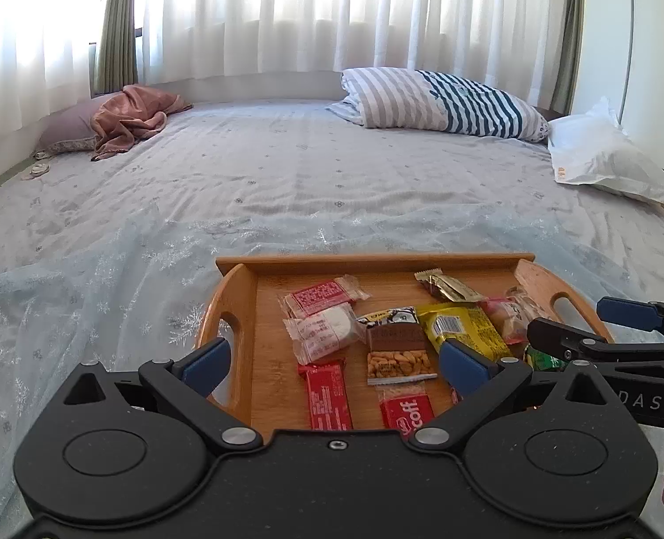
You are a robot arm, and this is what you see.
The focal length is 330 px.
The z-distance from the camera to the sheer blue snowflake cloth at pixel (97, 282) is 278 millimetres.
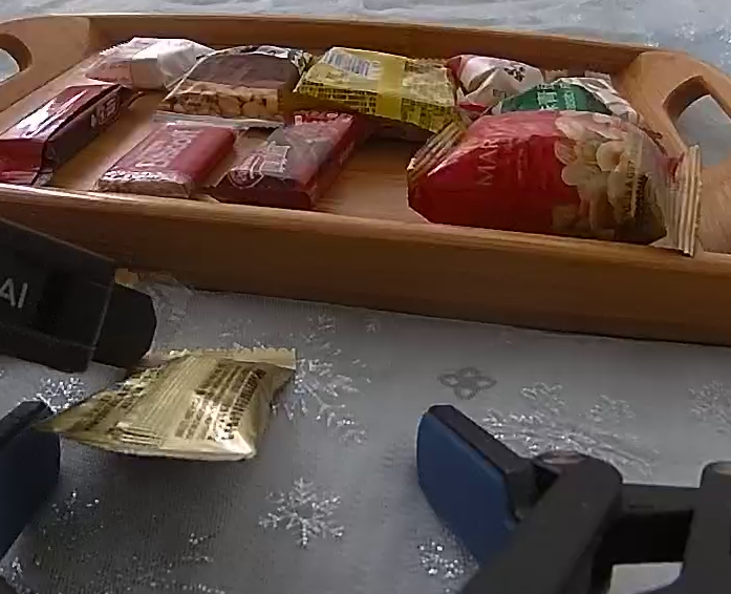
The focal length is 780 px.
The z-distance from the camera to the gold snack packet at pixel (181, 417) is 136 millimetres.
